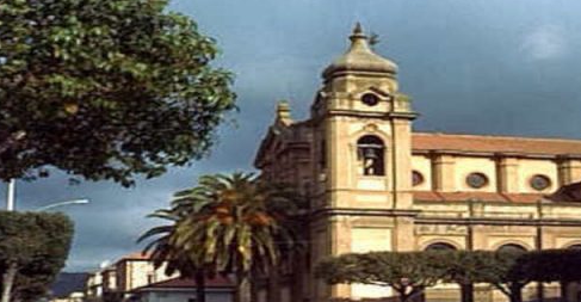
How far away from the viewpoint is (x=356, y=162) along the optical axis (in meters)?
61.4

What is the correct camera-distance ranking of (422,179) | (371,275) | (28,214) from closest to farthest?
(28,214) → (371,275) → (422,179)

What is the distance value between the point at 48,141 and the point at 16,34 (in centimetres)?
374

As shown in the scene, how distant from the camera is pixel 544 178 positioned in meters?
70.0

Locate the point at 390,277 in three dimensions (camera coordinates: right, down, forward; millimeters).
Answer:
(5326, 6722, 54675)

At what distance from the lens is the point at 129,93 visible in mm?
12846

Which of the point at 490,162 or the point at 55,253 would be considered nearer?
the point at 55,253

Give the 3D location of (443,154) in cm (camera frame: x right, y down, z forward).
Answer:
(1008, 23, 6798)

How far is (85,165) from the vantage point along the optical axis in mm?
14752

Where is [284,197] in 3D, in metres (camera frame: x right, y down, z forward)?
(-0.35, 2.79, 62.07)

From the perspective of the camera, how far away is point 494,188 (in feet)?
226

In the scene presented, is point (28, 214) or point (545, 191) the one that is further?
point (545, 191)

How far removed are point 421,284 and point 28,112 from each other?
44.7 metres

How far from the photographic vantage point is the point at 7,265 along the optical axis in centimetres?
3485

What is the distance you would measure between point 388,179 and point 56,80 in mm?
51440

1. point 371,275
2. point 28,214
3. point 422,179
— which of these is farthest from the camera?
point 422,179

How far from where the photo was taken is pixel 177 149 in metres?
14.5

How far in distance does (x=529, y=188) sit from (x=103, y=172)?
57.5 metres

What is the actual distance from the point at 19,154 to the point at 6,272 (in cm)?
2173

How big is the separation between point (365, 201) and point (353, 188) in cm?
106

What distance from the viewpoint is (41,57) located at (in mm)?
11342

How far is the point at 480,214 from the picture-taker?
63038mm

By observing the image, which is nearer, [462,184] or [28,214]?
[28,214]
